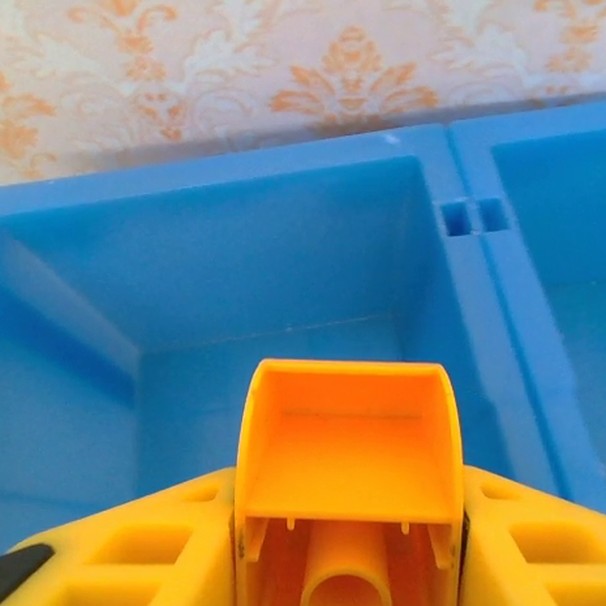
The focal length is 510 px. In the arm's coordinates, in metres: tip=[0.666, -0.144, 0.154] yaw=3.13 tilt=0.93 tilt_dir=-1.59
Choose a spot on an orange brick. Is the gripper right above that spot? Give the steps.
Orange brick: at (351, 473)
Going straight down, the gripper lands at: (346, 493)
Offset right in the picture ≈ 0.001 m
Offset up in the picture ≈ 0.001 m
Picture right, in the arm's axes = (cos(yaw), sin(yaw)) = (cos(3.13), sin(3.13)) = (-1.000, 0.012)
Picture up, in the arm's axes = (-sin(yaw), cos(yaw)) = (-0.012, -1.000)
Move = offset right · picture right + offset up · picture up = 0.001 · (-1.000, 0.012) + 0.001 · (-0.012, -1.000) = (-0.001, -0.001) m
New position = tip + move = (0.666, -0.144) + (-0.001, -0.001) = (0.665, -0.145) m
Length of the move = √((-0.001)² + (-0.001)²) = 0.001 m
Lined up (within 0.02 m)? 0.001 < 0.02, so yes
